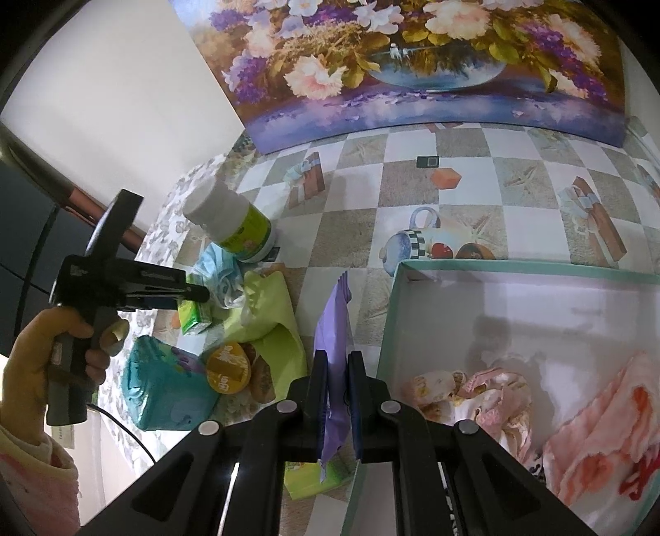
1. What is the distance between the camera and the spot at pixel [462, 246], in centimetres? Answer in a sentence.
The z-distance from the camera to the spot at pixel [462, 246] is 18.9 cm.
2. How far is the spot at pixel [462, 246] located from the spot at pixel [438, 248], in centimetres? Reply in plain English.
Straight-line distance, the spot at pixel [462, 246] to the spot at pixel [438, 248]: 2.0 cm.
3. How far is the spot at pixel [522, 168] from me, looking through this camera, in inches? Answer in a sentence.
The depth of the spot at pixel [522, 168] is 7.2 in.
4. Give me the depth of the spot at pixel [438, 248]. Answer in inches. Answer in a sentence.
Looking through the camera, the spot at pixel [438, 248] is about 7.8 in away.
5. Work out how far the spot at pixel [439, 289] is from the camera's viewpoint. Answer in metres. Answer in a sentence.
The camera sees the spot at pixel [439, 289] at a depth of 0.182 m.
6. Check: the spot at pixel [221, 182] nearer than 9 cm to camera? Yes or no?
no
